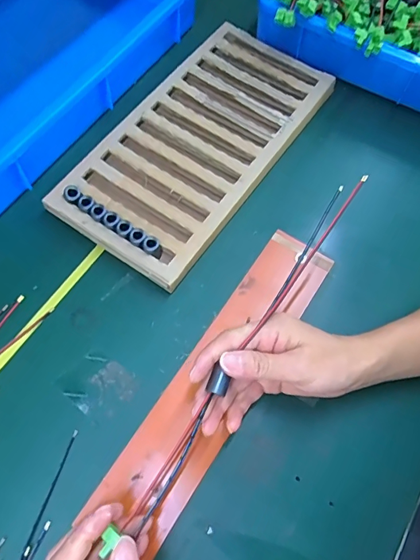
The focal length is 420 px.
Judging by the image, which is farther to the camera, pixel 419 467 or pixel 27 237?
pixel 27 237

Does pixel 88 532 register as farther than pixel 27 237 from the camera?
No

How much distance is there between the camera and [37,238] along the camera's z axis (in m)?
0.468

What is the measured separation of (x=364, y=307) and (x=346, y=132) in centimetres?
24.1

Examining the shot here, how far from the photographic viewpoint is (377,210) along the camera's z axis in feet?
1.645

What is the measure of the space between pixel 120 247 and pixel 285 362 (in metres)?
0.212

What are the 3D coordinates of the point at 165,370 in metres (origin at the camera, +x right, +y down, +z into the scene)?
(-0.044, 0.090, 0.420)

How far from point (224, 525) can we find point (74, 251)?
30.8 cm

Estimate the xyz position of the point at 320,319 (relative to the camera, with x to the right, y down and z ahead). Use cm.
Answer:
(11.7, 4.1, 44.7)

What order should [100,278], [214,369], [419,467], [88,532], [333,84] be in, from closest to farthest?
[88,532], [214,369], [419,467], [100,278], [333,84]

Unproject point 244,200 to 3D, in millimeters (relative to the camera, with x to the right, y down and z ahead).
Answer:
(38, -89, 475)

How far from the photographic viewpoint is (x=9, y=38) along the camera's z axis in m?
0.577

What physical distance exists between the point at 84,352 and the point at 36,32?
45.4 centimetres

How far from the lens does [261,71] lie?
1.787 feet

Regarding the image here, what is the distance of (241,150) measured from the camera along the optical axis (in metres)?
0.498

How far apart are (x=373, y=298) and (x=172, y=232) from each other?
229 mm

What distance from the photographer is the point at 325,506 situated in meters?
0.379

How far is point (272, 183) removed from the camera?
1.629ft

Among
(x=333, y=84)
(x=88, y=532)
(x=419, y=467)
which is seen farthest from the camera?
(x=333, y=84)

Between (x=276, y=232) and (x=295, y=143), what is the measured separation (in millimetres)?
131

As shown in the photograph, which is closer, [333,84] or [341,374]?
[341,374]

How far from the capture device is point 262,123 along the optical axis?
0.516 m

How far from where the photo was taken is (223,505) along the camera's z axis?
372 millimetres
